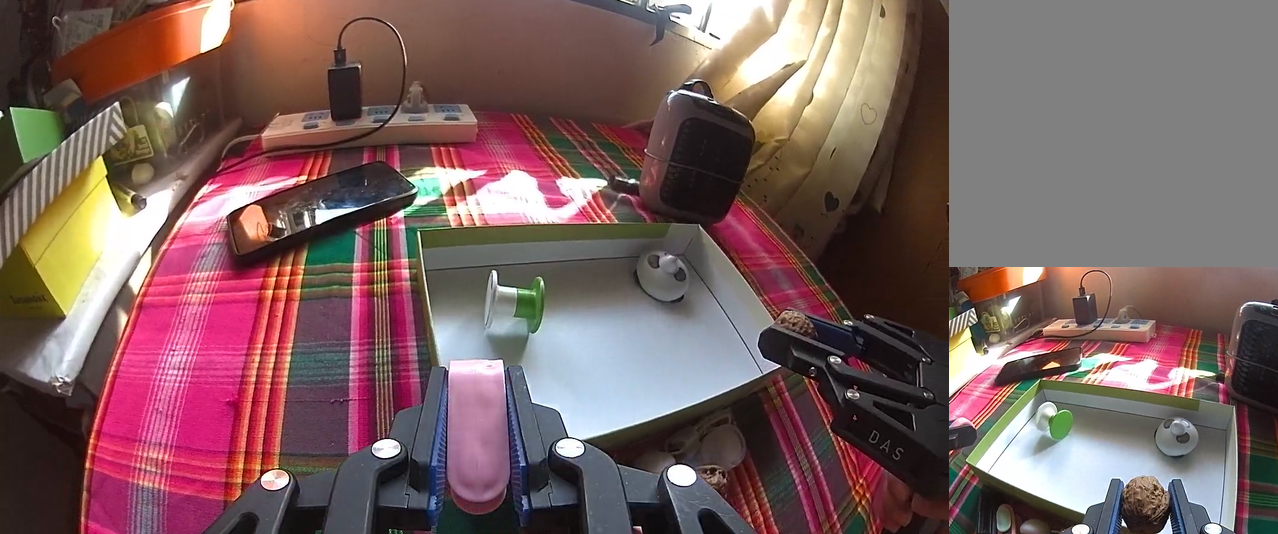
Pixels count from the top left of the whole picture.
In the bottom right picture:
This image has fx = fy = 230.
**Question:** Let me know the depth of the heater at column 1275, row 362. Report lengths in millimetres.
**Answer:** 205 millimetres

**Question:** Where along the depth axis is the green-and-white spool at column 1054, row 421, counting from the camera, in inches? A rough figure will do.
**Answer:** 9 inches

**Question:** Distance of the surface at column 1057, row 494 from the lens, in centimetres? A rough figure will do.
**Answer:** 19 centimetres

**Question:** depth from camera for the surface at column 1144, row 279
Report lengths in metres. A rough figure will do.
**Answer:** 0.51 metres

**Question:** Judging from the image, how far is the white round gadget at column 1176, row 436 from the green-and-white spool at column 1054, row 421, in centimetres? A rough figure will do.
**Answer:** 12 centimetres

